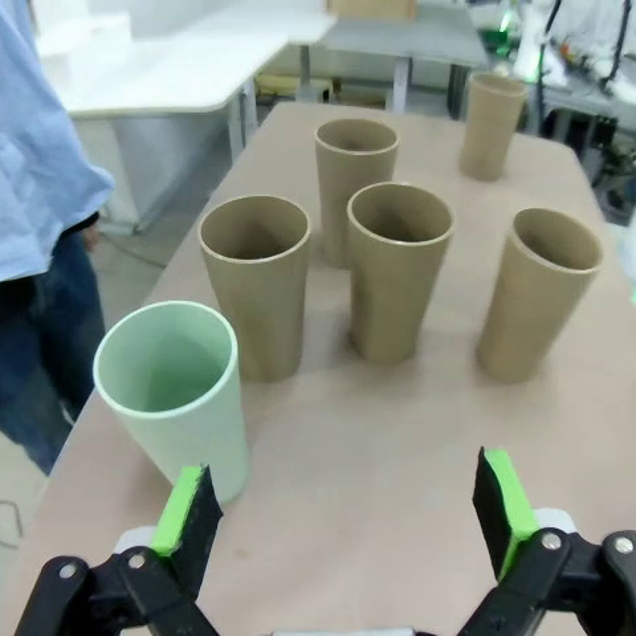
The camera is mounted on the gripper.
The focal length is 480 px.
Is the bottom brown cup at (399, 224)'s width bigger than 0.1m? nope
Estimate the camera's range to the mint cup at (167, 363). Estimated at 0.323m.
